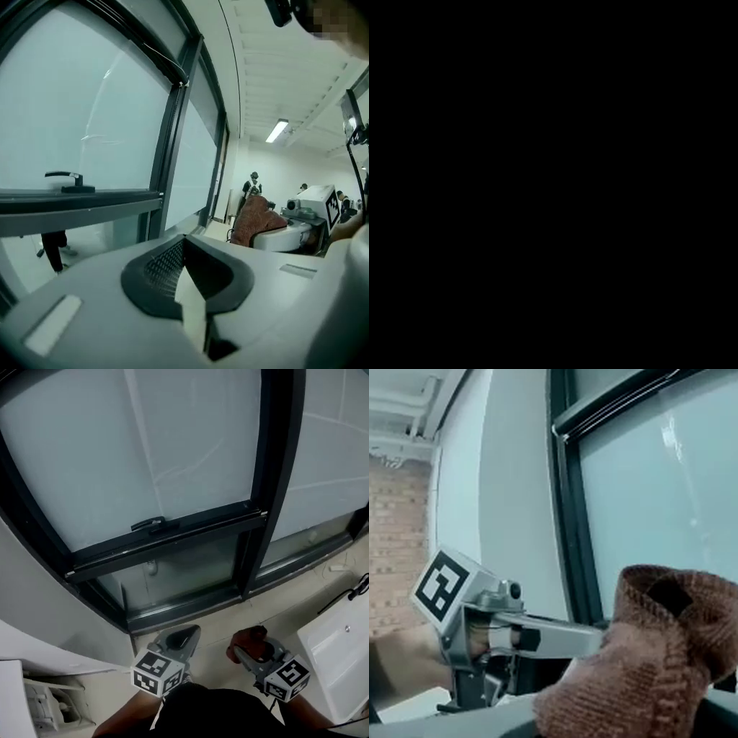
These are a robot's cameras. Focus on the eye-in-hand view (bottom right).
the surface at x=677, y=406 z distance from camera = 553 mm
the surface at x=532, y=484 distance from viewpoint = 831 mm
the surface at x=616, y=452 distance from the surface at x=618, y=396 = 197 mm
the surface at x=677, y=406 to the surface at x=505, y=507 straight line = 651 mm
viewer distance to the surface at x=693, y=652 = 51 mm
the surface at x=505, y=507 camera distance = 749 mm
the surface at x=657, y=399 depth (from camera) = 613 mm
the surface at x=618, y=396 range from camera = 650 mm
